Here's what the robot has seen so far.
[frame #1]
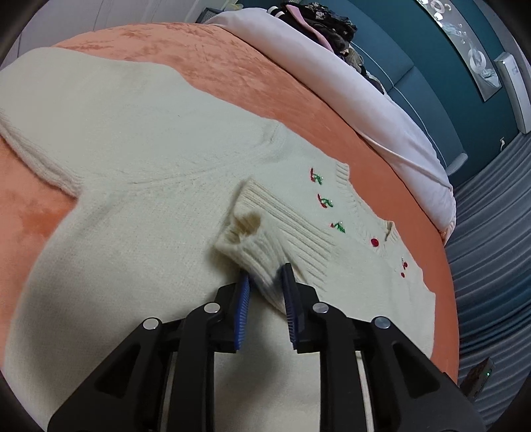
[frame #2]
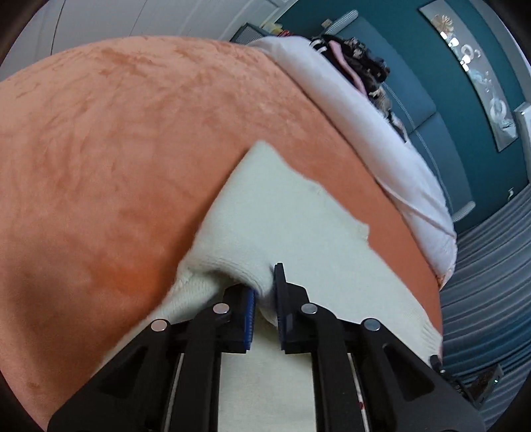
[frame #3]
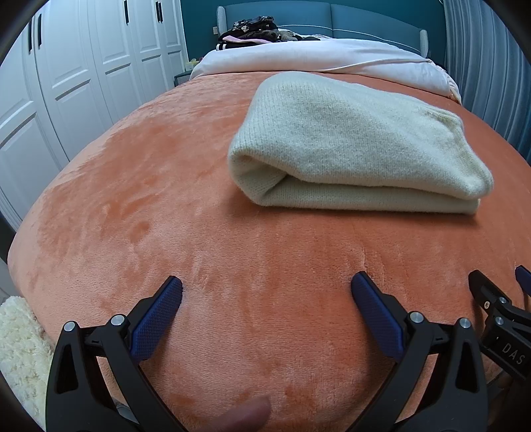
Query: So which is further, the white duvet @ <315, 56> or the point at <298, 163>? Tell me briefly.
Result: The white duvet @ <315, 56>, by depth.
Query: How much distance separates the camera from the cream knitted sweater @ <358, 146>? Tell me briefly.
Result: About 11.5 centimeters.
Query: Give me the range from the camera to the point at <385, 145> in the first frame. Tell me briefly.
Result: 57.8 centimeters, roughly.
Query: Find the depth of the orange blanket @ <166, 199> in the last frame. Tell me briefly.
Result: 15.3 centimeters, roughly.
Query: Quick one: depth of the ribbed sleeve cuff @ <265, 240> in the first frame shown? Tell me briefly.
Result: Maybe 12.1 centimeters.
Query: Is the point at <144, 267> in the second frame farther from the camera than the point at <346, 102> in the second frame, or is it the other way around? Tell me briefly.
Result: The point at <346, 102> in the second frame sits farther back.
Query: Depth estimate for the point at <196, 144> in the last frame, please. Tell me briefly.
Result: It's 22.3 centimeters away.
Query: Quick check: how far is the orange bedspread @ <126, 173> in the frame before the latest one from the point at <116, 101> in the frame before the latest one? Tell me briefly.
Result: Roughly 8.2 centimeters in a straight line.
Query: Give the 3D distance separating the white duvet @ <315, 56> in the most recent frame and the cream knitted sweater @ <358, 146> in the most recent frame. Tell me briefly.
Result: Close to 87.3 centimeters.
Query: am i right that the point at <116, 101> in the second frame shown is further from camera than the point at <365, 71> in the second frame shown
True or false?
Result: False.
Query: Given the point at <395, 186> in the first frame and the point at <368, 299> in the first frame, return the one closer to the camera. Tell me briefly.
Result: The nearer one is the point at <368, 299> in the first frame.
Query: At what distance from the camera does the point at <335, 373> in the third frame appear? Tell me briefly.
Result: It's roughly 6.6 centimeters from the lens.
